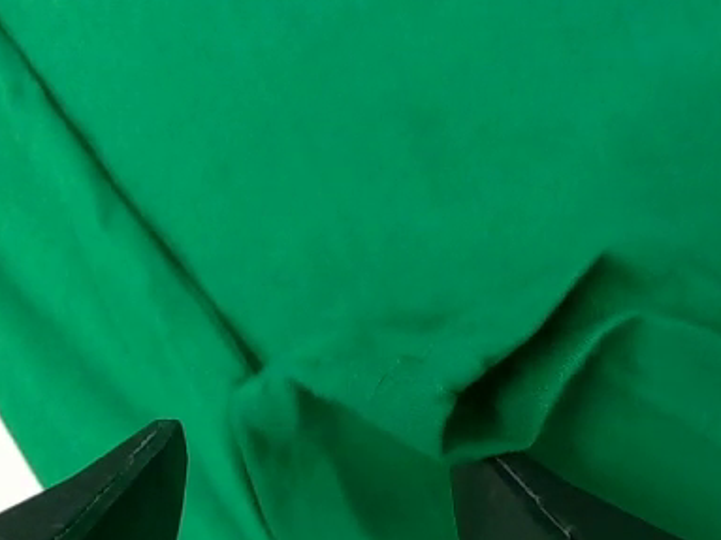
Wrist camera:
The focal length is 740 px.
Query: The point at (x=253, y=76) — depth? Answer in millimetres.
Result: 173
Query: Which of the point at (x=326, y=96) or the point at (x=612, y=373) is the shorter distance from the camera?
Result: point at (x=612, y=373)
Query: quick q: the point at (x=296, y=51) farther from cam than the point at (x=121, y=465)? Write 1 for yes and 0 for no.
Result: 1
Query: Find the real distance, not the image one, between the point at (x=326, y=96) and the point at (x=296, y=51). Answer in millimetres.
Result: 13
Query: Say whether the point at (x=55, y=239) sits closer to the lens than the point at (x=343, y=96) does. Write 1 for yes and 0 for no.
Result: 0
